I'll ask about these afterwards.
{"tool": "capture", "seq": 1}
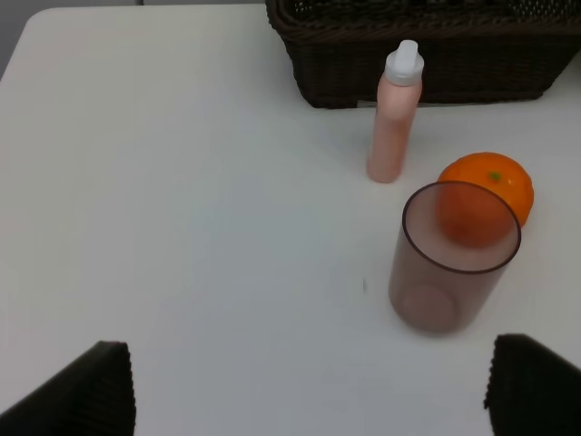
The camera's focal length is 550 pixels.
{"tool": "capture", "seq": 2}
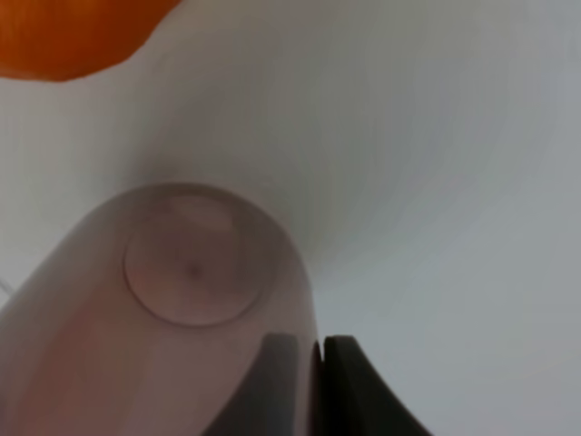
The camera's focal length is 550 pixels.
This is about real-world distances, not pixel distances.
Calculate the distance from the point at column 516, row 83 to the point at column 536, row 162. Estimated: 2.6 cm.
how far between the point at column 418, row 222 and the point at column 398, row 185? Approximately 1.5 cm.
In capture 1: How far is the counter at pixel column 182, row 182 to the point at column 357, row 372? Roughly 22.2 cm.
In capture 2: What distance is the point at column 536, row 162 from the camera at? Roughly 16.4 cm from the viewpoint.
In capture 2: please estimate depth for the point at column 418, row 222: I'd estimate 17.7 cm.
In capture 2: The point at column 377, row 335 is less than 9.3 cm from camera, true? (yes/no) No.
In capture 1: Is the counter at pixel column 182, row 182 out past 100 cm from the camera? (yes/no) No.
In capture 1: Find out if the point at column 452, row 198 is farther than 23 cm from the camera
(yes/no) Yes.
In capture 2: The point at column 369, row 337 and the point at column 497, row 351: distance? About 4.6 cm, straight-line.
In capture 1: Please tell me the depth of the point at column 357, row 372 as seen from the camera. It's 38.6 cm away.
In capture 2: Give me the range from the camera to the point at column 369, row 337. Its depth is about 20.1 cm.
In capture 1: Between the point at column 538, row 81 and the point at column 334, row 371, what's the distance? Just about 33.4 cm.
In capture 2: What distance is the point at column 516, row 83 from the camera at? 15.3 cm.
